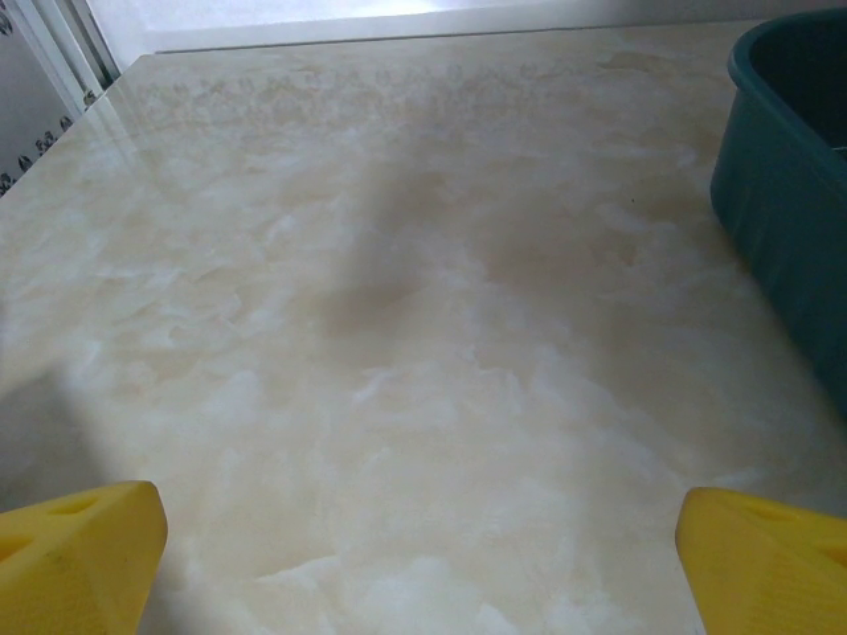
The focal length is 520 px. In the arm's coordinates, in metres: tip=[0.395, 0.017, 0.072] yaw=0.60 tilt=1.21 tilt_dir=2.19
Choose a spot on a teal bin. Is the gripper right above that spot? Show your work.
Teal bin: pixel (781, 171)
Where the gripper would land: (430, 604)
Error right in the picture ≈ 0.117 m
Error up in the picture ≈ 0.110 m
Picture right, in the arm's axes = (cos(yaw), sin(yaw)) = (cos(0.60), sin(0.60)) = (0.825, 0.565)
Picture up, in the arm's axes = (-sin(yaw), cos(yaw)) = (-0.565, 0.825)
Move = error right · picture right + error up · picture up = 0.117 · (0.825, 0.565) + 0.110 · (-0.565, 0.825) = (0.034, 0.157) m
Goal = tip + move = (0.395, 0.017) + (0.034, 0.157) = (0.429, 0.174) m
Length of the move = √(0.034² + 0.157²) = 0.161 m
Lined up (within 0.02 m)? 0.161 ≥ 0.02, so no
